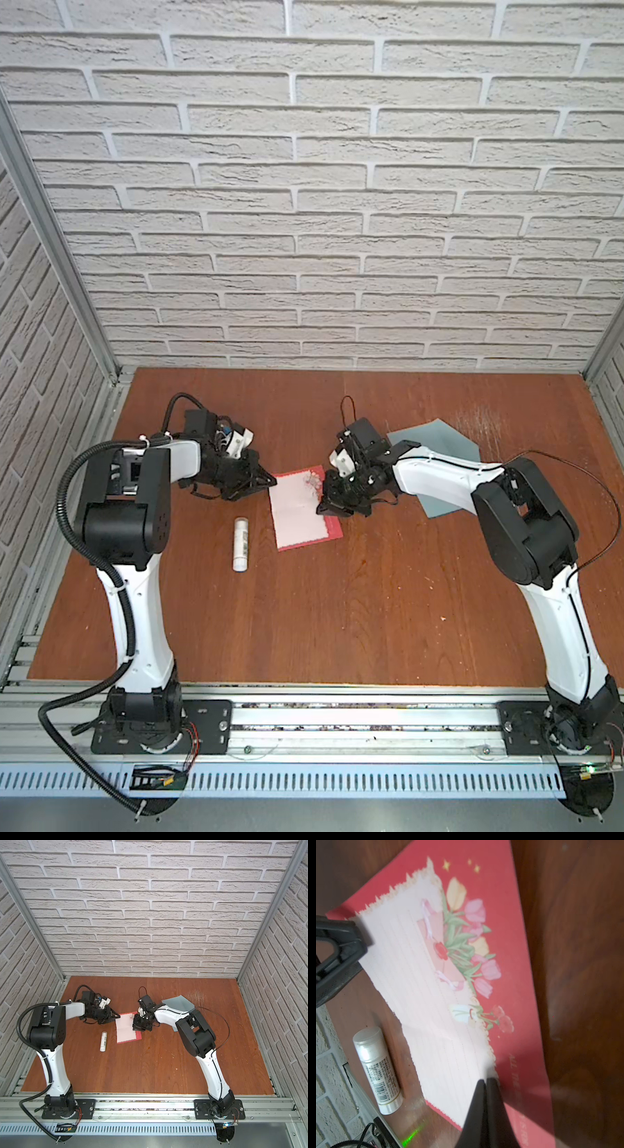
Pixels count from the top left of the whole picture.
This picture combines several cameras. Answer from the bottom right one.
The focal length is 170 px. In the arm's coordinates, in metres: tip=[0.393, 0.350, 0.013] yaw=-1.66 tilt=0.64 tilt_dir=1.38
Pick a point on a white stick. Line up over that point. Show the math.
White stick: at (377, 1066)
Spot straight below the gripper: (488, 1083)
Gap right in the picture ≈ -0.134 m
Gap up in the picture ≈ -0.059 m, ignoring height (the point only appears above the landing spot because of the viewpoint)
Picture right, in the arm's axes = (cos(yaw), sin(yaw)) = (cos(-1.66), sin(-1.66)) = (-0.089, -0.996)
Picture up, in the arm's axes = (-sin(yaw), cos(yaw)) = (0.996, -0.089)
Move = gap right * picture right + gap up * picture up = -0.134 * (-0.089, -0.996) + (-0.059) * (0.996, -0.089) = (-0.047, 0.139) m
Goal = tip + move = (0.393, 0.350) + (-0.047, 0.139) = (0.346, 0.489) m
Distance to move = sqrt((-0.047)^2 + 0.139^2) = 0.147 m
Already lined up (within 0.02 m)? 0.147 >= 0.02, so no
